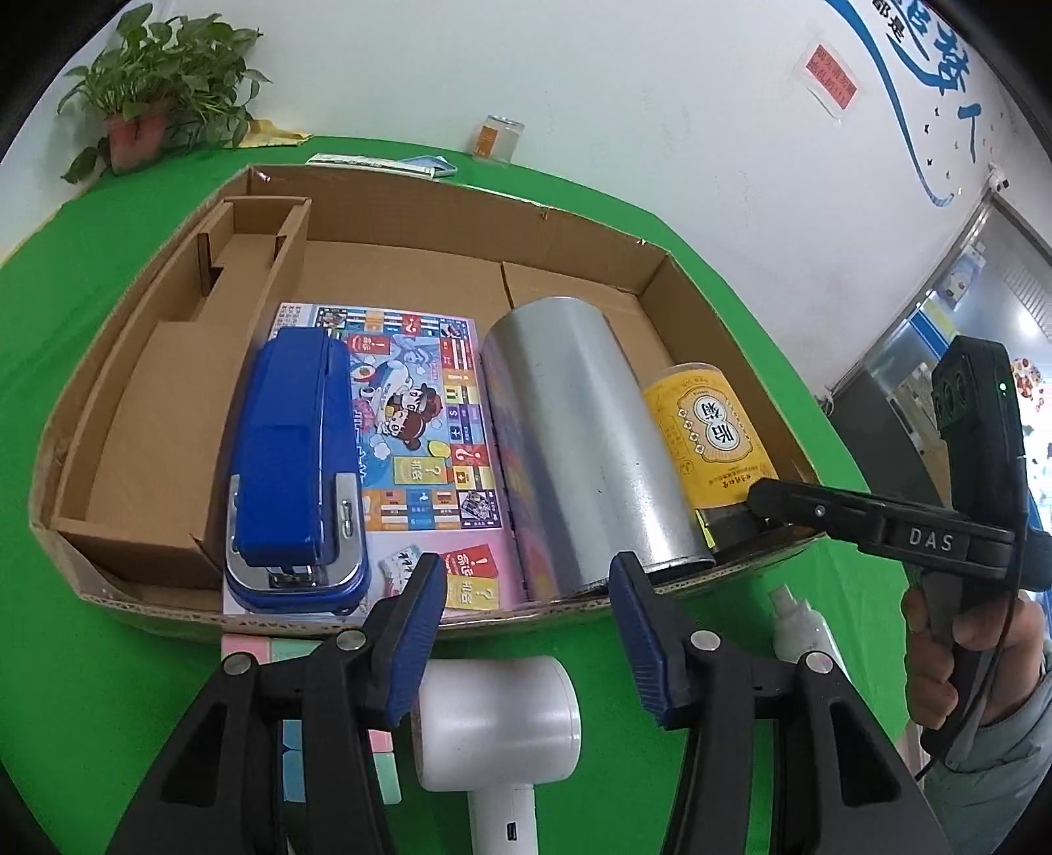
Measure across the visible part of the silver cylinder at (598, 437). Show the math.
Real span ≈ 7.7 cm
Opposite edges: (501, 460), (655, 425)
Span in pixels = √((655 - 501)² + (460 - 425)²) = 158 px
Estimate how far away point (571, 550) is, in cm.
15.7
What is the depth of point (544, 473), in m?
0.18
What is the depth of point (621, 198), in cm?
87.1
